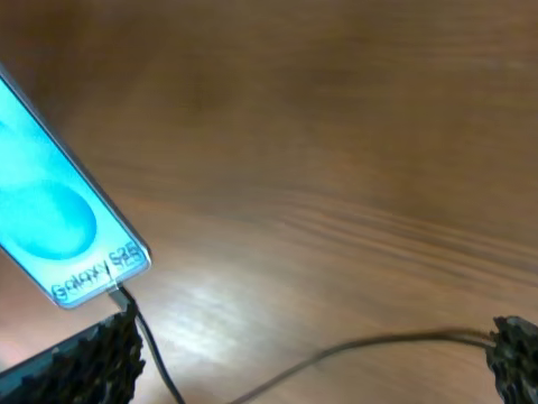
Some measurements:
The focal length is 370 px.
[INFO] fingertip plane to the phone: 11.5 centimeters.
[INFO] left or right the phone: Left.
